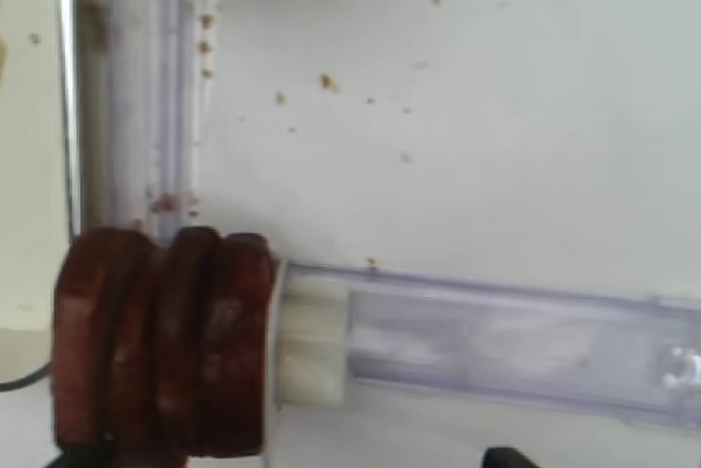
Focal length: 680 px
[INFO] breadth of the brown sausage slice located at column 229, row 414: 1.4 centimeters
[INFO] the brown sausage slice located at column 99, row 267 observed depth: 14.6 centimeters
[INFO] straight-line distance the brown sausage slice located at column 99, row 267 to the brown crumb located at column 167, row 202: 5.3 centimeters
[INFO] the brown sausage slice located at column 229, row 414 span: 5.2 centimeters
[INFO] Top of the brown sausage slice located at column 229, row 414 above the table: 5.8 centimeters
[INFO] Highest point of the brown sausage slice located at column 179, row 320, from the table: 6.0 centimeters
